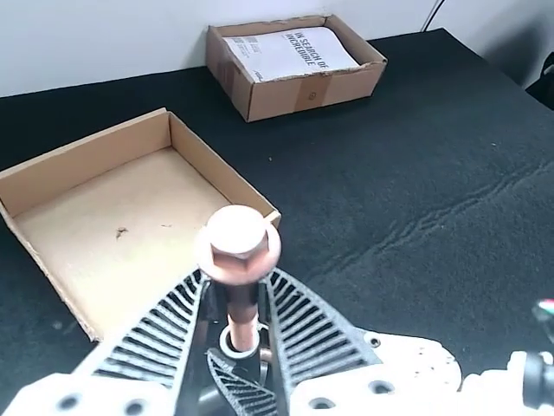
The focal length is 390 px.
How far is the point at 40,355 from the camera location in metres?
0.247

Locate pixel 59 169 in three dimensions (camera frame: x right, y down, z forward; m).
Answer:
(-0.163, -0.025, 0.308)

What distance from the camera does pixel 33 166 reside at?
29.4cm

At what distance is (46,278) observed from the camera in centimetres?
27.8

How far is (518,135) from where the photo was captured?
54.5 cm

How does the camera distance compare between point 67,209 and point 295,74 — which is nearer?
point 67,209

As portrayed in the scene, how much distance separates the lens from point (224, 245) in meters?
0.093

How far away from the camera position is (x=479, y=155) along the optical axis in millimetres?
493

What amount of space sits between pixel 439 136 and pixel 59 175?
42.9 centimetres

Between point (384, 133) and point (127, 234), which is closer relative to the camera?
point (127, 234)

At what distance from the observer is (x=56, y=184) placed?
12.25 inches

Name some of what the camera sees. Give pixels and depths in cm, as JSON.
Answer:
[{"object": "copper bolt", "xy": [238, 245], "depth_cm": 9.3}]

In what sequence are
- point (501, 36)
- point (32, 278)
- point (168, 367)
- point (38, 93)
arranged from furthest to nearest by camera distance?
point (501, 36) → point (38, 93) → point (32, 278) → point (168, 367)

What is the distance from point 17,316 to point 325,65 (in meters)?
0.372

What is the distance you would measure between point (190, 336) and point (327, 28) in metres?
0.506

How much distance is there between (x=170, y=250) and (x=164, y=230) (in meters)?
0.020

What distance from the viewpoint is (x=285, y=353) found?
87 millimetres

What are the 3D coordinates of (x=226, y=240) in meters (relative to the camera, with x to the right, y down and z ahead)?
(-0.010, 0.009, 0.093)
